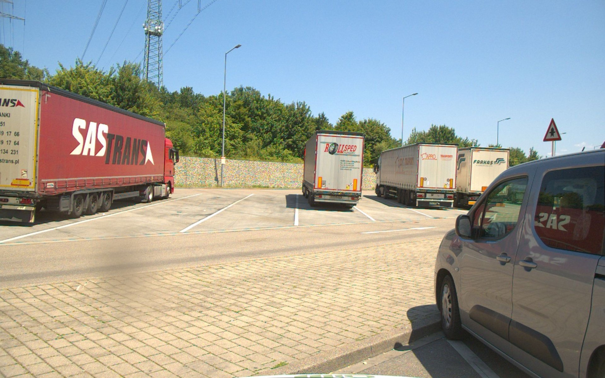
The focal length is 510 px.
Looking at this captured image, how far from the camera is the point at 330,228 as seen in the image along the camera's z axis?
1785 centimetres

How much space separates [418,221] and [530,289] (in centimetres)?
1860

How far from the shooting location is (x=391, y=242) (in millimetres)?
13498

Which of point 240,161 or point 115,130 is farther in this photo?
point 240,161

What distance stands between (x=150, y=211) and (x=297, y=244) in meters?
10.8

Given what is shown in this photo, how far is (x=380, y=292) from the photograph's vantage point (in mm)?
6816

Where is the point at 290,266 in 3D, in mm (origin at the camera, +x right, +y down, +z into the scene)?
(-288, 1293, 8610)

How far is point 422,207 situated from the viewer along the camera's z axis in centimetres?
3288

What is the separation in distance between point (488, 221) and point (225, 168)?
45667mm

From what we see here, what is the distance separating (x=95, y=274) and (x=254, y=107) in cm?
4983

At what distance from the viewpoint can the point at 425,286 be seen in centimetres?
732

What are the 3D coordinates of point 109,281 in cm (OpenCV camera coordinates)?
(-263, 121, 676)

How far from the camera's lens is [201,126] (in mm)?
51418

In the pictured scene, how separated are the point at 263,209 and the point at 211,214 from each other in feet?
14.0

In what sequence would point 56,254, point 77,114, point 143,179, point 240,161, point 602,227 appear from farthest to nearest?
point 240,161, point 143,179, point 77,114, point 56,254, point 602,227

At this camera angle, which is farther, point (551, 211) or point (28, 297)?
point (28, 297)

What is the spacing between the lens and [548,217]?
3.54 metres

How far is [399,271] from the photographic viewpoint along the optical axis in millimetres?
8437

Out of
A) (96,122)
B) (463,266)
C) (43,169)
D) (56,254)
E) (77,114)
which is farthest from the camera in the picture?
(96,122)

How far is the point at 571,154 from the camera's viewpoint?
11.5 ft

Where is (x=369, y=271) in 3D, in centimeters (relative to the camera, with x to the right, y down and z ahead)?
(101, 132, 828)

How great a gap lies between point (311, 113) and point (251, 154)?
14.1m

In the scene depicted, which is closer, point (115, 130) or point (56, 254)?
point (56, 254)
